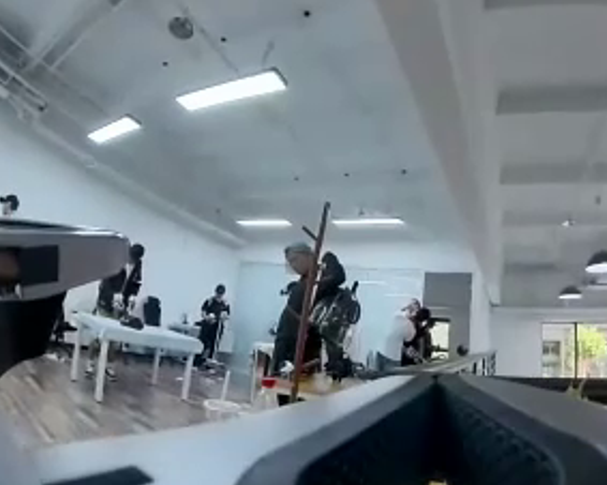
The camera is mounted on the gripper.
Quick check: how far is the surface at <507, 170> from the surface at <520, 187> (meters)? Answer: 0.408 m
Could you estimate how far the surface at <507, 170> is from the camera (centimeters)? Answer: 415.1 cm
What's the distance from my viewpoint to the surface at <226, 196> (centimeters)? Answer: 724.9 cm
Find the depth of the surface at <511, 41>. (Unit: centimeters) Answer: 227.9 cm
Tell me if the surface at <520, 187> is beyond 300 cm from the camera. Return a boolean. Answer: true
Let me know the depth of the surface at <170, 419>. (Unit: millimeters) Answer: 3399 mm
